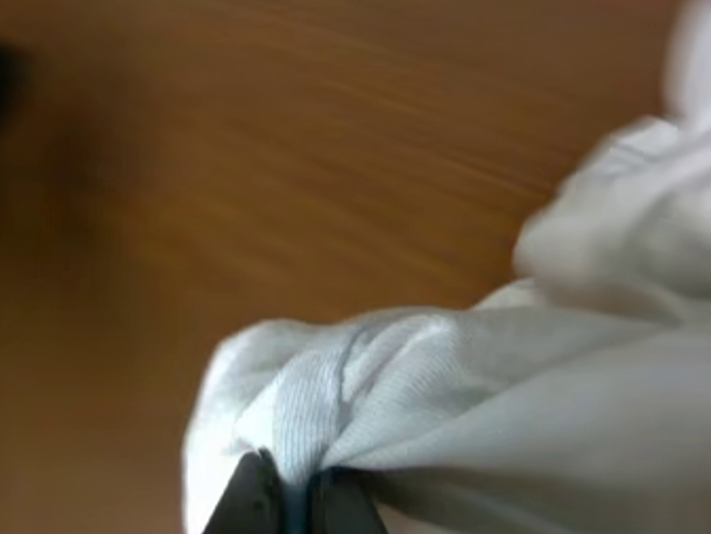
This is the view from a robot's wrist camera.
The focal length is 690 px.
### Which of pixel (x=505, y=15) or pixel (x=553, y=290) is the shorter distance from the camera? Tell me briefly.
Of the two, pixel (x=505, y=15) and pixel (x=553, y=290), the one nearest the camera is pixel (x=553, y=290).

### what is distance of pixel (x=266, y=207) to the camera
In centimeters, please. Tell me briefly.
Relative to the camera, pixel (x=266, y=207) sits at a depth of 30.4 cm.

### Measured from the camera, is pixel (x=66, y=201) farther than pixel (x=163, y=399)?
Yes

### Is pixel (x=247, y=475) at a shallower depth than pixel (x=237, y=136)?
Yes

